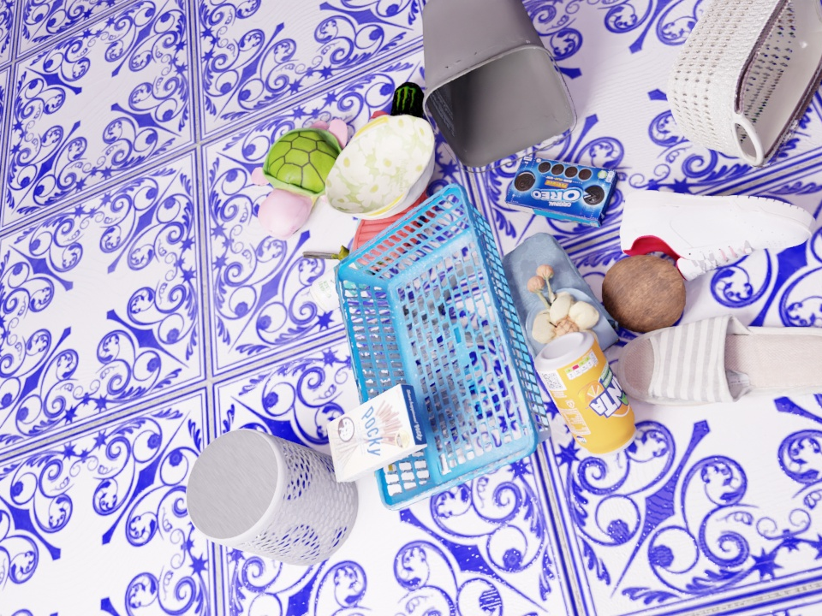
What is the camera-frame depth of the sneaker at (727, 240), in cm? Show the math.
Opposite edges: (619, 229), (808, 239)
Real span across the line of sight: about 24.2 cm
Apparent span = sqrt((808 - 619)^2 + (239 - 229)^2) = 189 px
Focal length: about 790 px
Depth = focal length * real span / apparent span = 790 * 24.2 / 189 = 101.2 cm
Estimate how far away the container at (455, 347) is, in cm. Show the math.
Opposite edges: (397, 221), (472, 479)
Real span across the line of sight: about 35.1 cm
Apparent span = sqrt((472 - 397)^2 + (479 - 221)^2) = 269 px
Depth = focal length * real span / apparent span = 790 * 35.1 / 269 = 103.1 cm
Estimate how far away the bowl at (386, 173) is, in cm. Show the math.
Opposite edges: (328, 173), (432, 173)
Real span across the line of sight: about 15.6 cm
Apparent span = 432 - 328 = 104 px
Depth = focal length * real span / apparent span = 790 * 15.6 / 104 = 118.5 cm
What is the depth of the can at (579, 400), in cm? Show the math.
Opposite edges: (557, 337), (618, 450)
Real span across the line of sight: about 15.5 cm
Apparent span = sqrt((618 - 557)^2 + (450 - 337)^2) = 128 px
Depth = focal length * real span / apparent span = 790 * 15.5 / 128 = 95.7 cm
